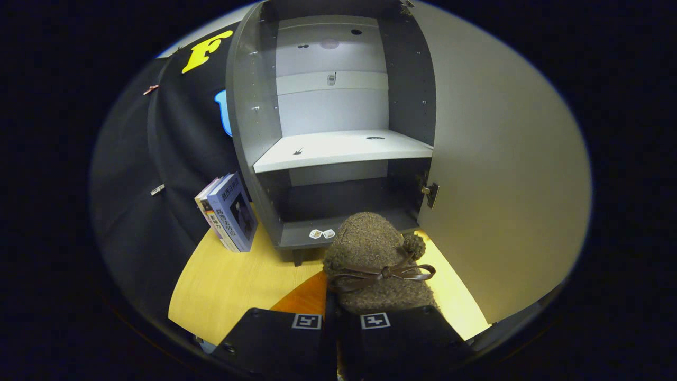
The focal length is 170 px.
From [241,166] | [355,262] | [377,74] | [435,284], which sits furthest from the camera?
[377,74]

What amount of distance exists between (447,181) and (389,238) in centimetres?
19.6

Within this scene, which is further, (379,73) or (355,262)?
(379,73)

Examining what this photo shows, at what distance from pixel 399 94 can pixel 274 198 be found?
447 mm

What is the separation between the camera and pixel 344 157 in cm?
27.7

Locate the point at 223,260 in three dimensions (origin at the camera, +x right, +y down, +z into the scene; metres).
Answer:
(-0.378, 0.228, 0.420)

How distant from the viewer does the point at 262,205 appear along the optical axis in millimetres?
287

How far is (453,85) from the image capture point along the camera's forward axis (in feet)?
0.576

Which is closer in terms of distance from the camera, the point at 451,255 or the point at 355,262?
the point at 355,262

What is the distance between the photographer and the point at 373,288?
0.331 ft

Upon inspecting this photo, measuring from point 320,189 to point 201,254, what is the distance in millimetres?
509

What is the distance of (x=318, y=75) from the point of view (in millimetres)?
382

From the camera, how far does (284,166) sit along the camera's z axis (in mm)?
268

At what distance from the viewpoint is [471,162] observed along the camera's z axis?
0.204 m

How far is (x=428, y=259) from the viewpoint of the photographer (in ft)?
1.404

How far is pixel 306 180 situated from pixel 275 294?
16.45 inches

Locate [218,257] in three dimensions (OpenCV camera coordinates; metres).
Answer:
(-0.405, 0.224, 0.426)

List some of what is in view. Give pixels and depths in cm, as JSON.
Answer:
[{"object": "hinge", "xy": [429, 193], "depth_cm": 32.7}, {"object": "shoe cabinet", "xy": [248, 106], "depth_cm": 22.5}]
